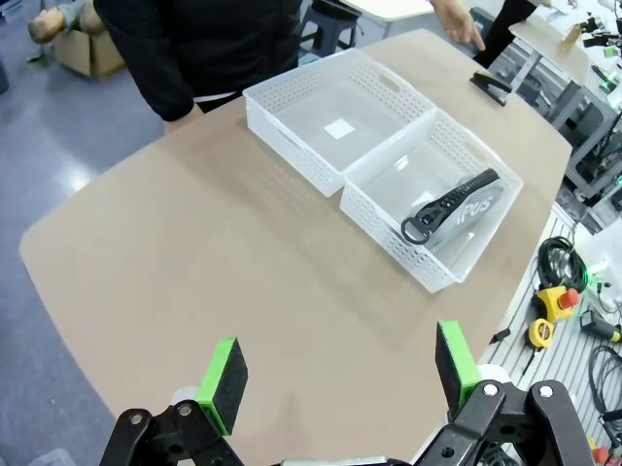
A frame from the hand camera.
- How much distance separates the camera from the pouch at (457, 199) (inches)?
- 18.5 in
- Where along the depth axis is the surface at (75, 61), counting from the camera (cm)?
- 173.6 cm
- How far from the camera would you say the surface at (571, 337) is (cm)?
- 66.9 cm
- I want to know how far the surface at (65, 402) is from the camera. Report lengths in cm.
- 100.0 cm
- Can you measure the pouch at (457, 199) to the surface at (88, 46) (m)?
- 2.191 m
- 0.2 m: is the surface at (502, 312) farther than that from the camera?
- Yes
